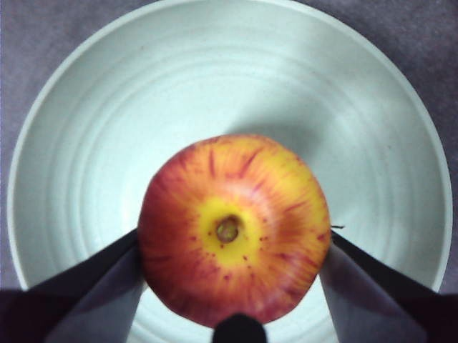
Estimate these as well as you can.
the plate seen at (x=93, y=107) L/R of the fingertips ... left
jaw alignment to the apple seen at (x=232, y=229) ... 0.0 cm to the left; 1.9 cm up
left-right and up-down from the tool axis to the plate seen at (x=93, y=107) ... 6.8 cm to the left; 4.4 cm up
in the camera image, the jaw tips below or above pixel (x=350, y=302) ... above
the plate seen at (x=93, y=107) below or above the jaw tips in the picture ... above
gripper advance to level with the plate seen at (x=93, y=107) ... 4.1 cm
